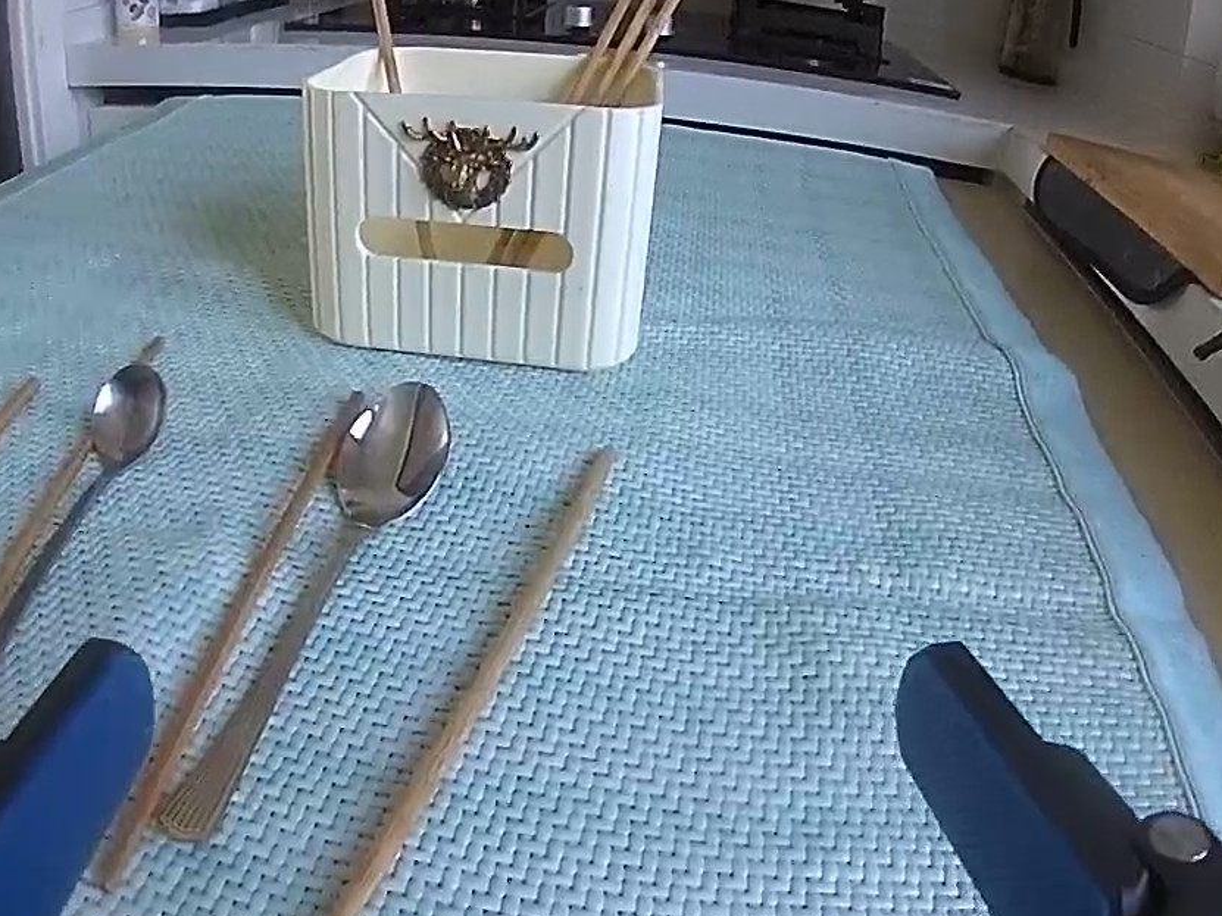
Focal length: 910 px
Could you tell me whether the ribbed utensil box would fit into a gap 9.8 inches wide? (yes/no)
Yes

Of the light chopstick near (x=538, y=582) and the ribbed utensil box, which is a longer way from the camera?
ribbed utensil box

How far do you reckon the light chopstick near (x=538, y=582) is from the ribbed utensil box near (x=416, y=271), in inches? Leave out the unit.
6.7

